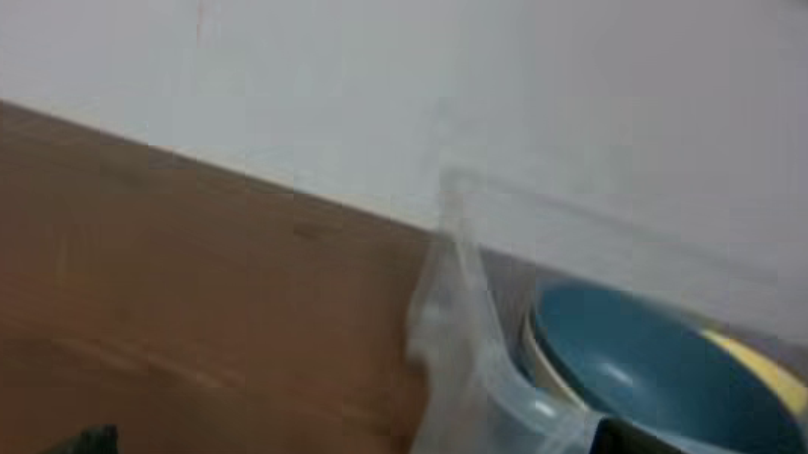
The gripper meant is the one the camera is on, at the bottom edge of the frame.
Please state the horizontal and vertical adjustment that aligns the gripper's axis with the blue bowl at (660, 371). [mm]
right 237 millimetres / down 154 millimetres
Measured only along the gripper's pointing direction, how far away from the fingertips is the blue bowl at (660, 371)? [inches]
about 8.9 inches
